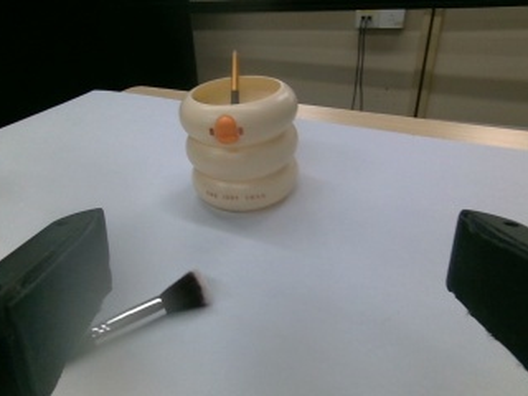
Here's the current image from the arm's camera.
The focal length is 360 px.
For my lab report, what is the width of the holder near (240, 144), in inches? That'd be about 3.7in.
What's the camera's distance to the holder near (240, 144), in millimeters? Approximately 281mm.
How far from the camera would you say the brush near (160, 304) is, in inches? The camera is 9.3in from the brush near (160, 304).
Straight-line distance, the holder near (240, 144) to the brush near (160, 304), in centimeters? That's roughly 13.1cm.
